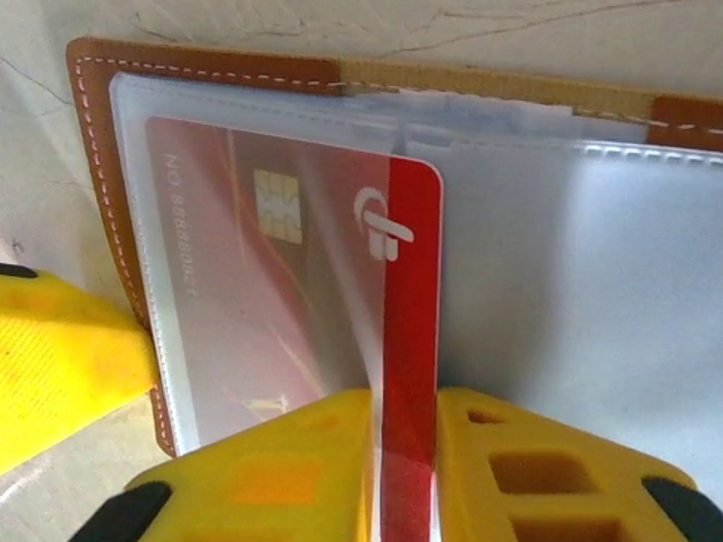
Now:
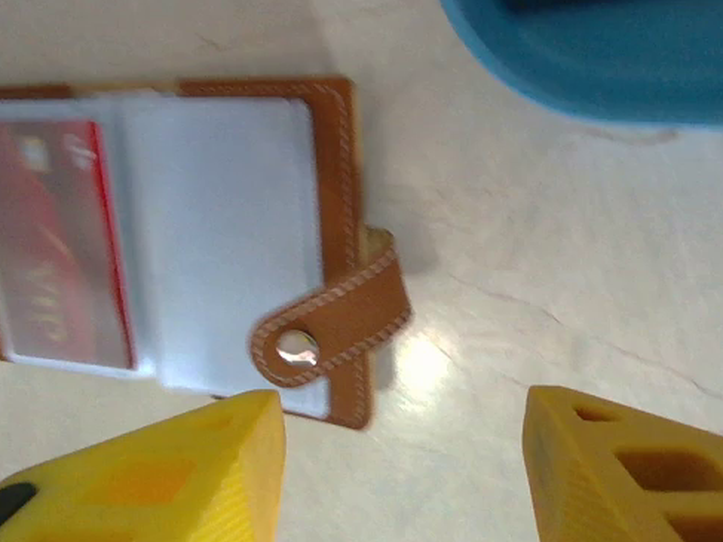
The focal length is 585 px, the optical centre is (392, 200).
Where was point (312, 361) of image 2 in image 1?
out of view
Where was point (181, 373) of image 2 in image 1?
out of view
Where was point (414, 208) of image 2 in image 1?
out of view
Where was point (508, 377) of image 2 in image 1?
out of view
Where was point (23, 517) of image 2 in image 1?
on the gripper
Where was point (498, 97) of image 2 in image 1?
out of view
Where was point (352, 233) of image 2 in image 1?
out of view
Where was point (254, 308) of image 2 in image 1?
out of view
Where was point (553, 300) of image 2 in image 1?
out of view
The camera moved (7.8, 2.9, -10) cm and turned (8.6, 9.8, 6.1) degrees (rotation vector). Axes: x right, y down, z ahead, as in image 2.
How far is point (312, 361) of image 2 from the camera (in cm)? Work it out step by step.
Match in image 1: out of view, so can't triangulate
Depth ≈ 15.0 cm
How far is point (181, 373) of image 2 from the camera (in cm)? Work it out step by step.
Match in image 1: out of view, so can't triangulate
Depth ≈ 19.0 cm
